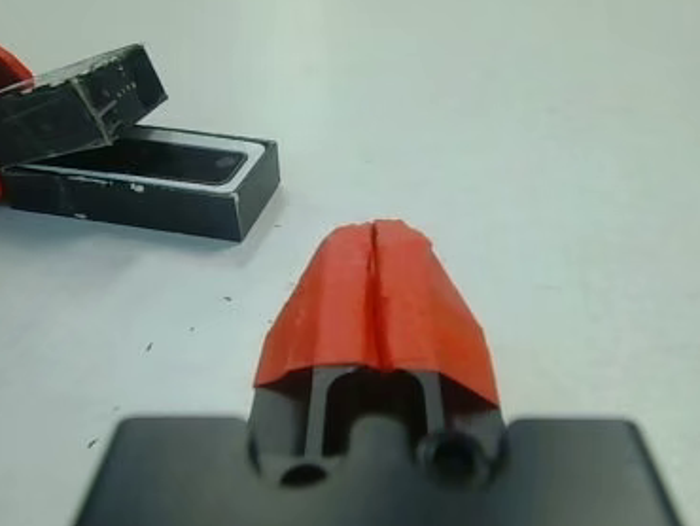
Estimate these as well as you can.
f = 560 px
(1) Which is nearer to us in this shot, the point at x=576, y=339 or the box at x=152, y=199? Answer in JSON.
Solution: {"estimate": "point at x=576, y=339"}
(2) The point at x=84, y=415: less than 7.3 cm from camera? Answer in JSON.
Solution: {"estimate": false}
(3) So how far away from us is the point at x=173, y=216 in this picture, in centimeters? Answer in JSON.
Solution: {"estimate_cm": 21}
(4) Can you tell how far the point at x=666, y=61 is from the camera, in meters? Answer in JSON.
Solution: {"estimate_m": 0.34}
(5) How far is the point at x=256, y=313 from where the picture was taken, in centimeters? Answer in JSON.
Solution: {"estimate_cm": 18}
